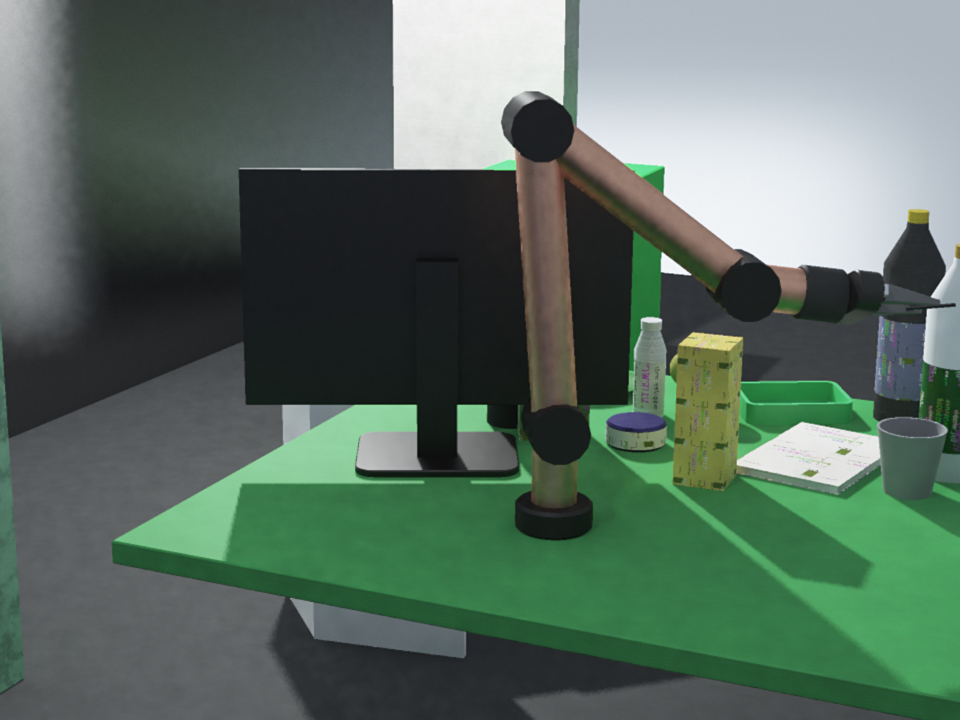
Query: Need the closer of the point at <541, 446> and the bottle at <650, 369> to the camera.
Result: point at <541, 446>
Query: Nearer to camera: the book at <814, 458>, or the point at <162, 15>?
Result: book at <814, 458>
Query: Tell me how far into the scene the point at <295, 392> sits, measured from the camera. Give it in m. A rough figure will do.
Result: 2.4
